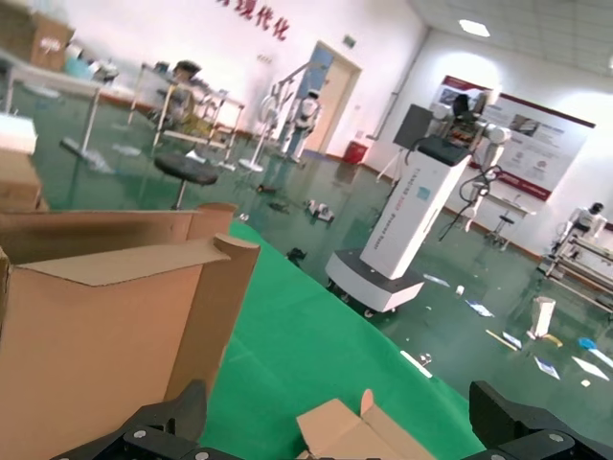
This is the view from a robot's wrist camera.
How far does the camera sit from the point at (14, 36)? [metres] That's 2.117 m.
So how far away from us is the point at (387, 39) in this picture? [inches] The point at (387, 39) sits about 296.0 in away.
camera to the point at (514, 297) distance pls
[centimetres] 436.5 cm.
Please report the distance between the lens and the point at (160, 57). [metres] About 4.760 m.
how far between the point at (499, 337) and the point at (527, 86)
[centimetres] It comes to 567.0 cm.
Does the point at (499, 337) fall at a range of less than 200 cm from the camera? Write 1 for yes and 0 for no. 0
